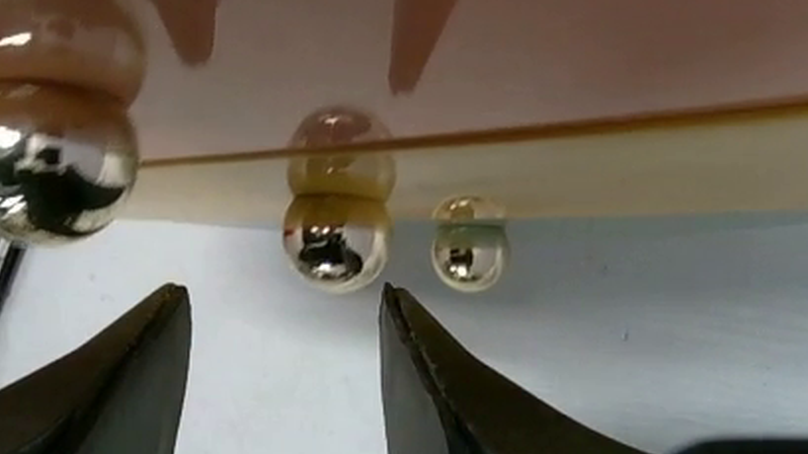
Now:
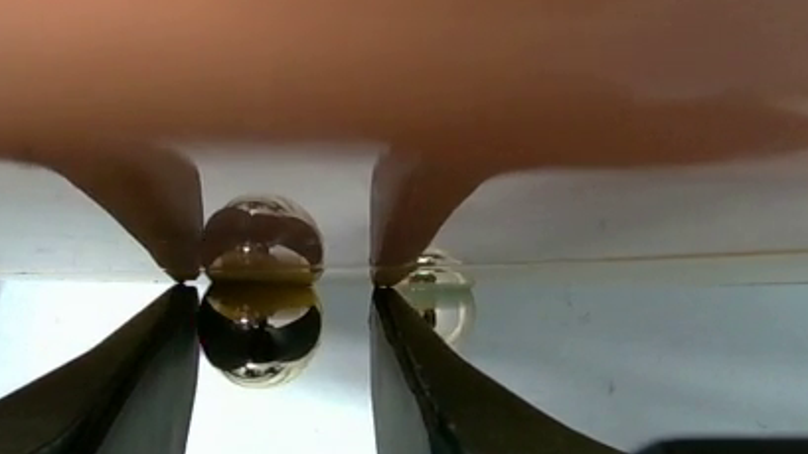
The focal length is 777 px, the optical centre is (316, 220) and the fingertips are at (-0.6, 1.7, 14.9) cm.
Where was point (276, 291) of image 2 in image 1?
[352, 202]
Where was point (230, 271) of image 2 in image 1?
[313, 181]
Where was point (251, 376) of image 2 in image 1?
[327, 278]
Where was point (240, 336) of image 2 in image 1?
[317, 242]
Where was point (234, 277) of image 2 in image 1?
[315, 188]
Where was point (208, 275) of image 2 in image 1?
[291, 186]
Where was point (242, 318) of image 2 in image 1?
[319, 227]
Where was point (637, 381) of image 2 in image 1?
[649, 331]
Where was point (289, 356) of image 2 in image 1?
[362, 263]
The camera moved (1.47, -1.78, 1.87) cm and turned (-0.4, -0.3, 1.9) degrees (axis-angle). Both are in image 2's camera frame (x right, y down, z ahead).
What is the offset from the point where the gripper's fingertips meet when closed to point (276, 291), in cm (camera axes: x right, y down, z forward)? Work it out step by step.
Same point in image 1: (352, 202)
Lens distortion: small
Corrected for the turn = (352, 202) rotated by (0.4, 0.3, -1.9) degrees = (355, 195)
Disparity in y = 195 - 291 = -96 px
Pixels from centre = 195 - 220 = -25 px
Depth = (focal length * move down - pixels from centre * move ahead) / disparity = (777 * (-1.78) - (-25) * 1.87) / (-96) = (-1383.06 - (-46.75)) / (-96) = -1336.31 / (-96) = 13.9 cm
Right of the camera = (x - centre x) * depth / focal length = (276 - 316) * 13.9 / 777 = -0.7 cm
Down from the camera = (y - centre y) * depth / focal length = (291 - 220) * 13.9 / 777 = 1.3 cm
Offset = (right, down, depth) - fingertips = (-0.7, 1.3, 13.9) - (-0.6, 1.7, 14.9) = (-0.1, -0.4, -1.0) cm
Between the fingers? maybe
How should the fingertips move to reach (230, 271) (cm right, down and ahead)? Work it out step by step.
Same point in image 1: (313, 181)
Lens distortion: small
Corrected for the turn = (313, 181) rotated by (0.4, 0.3, -1.9) degrees = (316, 176)
Disparity in y = 176 - 271 = -95 px
Pixels from centre = 176 - 220 = -44 px
Depth = (focal length * move down - pixels from centre * move ahead) / disparity = (777 * (-1.78) - (-44) * 1.87) / (-95) = (-1383.06 - (-82.28)) / (-95) = -1300.78 / (-95) = 13.7 cm
Right of the camera = (x - centre x) * depth / focal length = (230 - 316) * 13.7 / 777 = -1.5 cm
Down from the camera = (y - centre y) * depth / focal length = (271 - 220) * 13.7 / 777 = 0.9 cm
Offset = (right, down, depth) - fingertips = (-1.5, 0.9, 13.7) - (-0.6, 1.7, 14.9) = (-0.9, -0.8, -1.2) cm
Between the fingers? maybe
